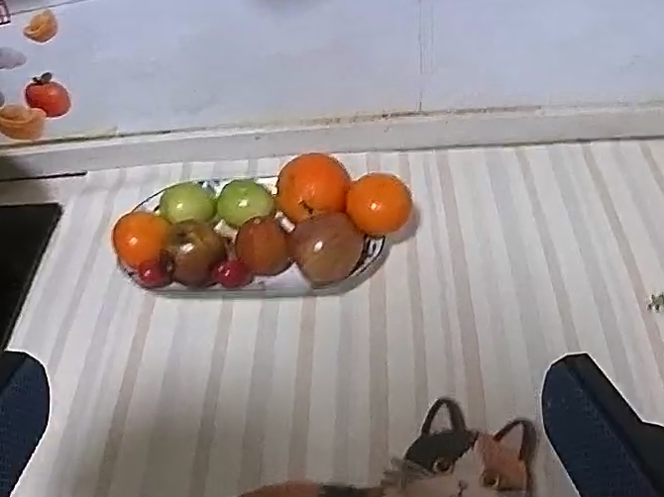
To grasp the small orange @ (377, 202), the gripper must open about six centimetres.
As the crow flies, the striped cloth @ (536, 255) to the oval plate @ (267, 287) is twenty-seven centimetres.
